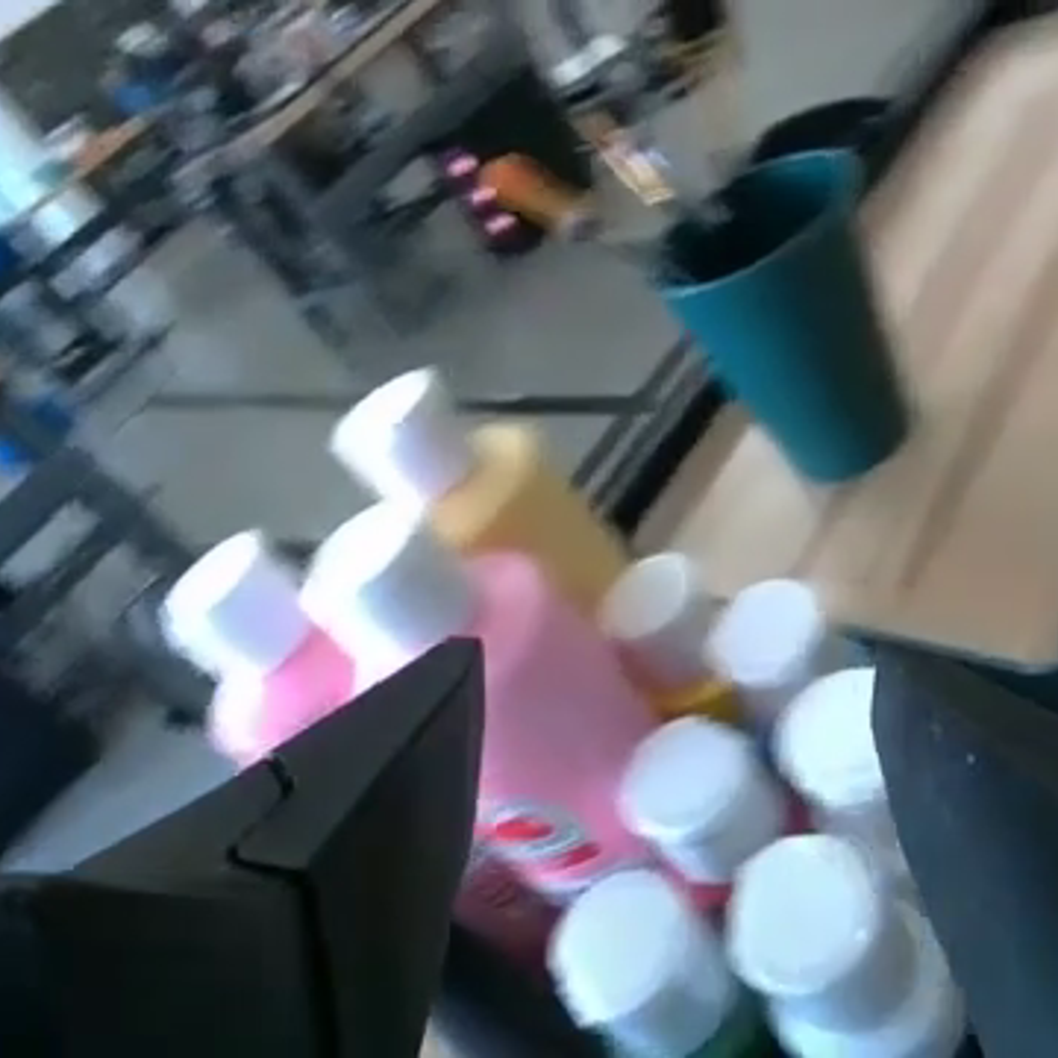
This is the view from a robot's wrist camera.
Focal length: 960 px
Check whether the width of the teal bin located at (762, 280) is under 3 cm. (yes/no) no
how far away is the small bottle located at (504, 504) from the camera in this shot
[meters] Estimated at 0.227 m.
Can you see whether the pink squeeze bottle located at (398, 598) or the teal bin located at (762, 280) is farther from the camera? The teal bin.
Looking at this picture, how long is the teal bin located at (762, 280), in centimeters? 12.0 cm end to end.
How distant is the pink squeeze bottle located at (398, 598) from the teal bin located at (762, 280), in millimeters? About 192 mm.
